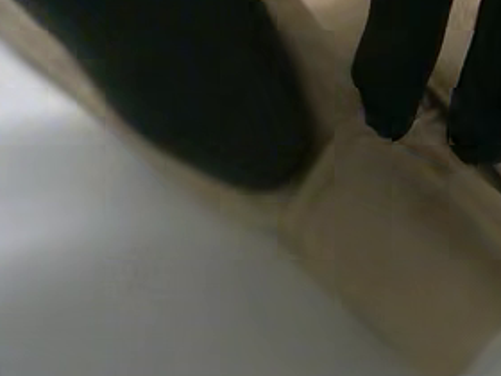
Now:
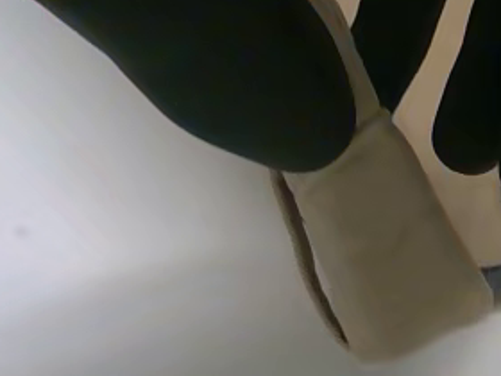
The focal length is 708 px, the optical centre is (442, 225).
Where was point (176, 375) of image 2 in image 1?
out of view
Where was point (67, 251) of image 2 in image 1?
out of view
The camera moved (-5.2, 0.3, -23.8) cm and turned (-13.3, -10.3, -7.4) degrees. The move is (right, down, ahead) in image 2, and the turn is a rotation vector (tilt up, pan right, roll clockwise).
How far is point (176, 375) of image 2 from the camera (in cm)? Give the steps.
In image 1: out of view, so can't triangulate
Depth by eye ≈ 24.0 cm
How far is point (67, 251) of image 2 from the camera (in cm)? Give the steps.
In image 1: out of view, so can't triangulate
Depth by eye ≈ 23.8 cm
